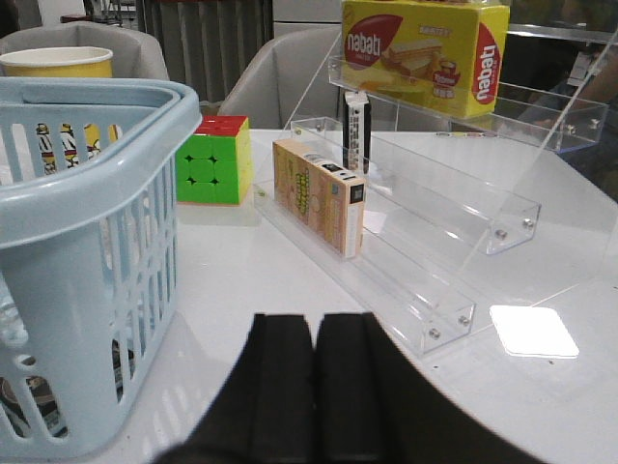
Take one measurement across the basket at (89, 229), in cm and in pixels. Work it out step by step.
Real size ≈ 25.3 cm
Opposite edges: (100, 79), (100, 446)
Size in pixels = 446 - 79 = 367 px
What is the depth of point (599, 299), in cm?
43.4
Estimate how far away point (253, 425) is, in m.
0.073
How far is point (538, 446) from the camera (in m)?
0.300
